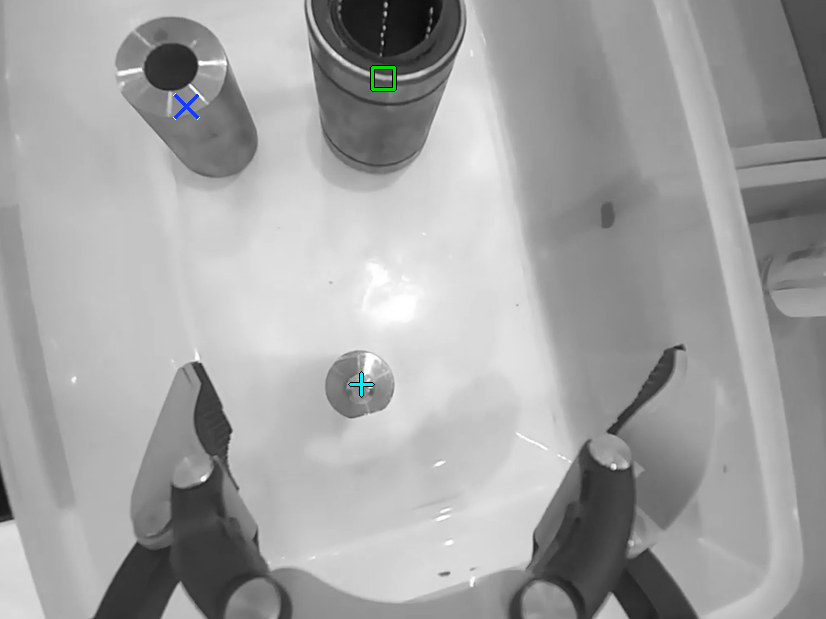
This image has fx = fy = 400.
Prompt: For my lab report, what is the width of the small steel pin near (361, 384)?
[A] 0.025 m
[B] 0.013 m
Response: [A] 0.025 m

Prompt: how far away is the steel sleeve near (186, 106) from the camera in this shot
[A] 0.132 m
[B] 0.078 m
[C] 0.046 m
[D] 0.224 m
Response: [A] 0.132 m

